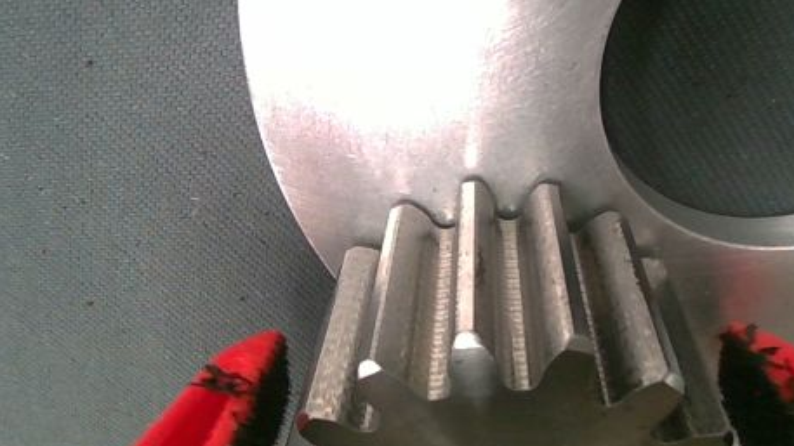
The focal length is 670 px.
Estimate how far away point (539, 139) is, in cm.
8.3
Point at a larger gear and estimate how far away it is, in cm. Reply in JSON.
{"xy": [508, 432], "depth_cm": 7.3}
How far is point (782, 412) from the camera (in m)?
0.081
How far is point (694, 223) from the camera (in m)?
0.090
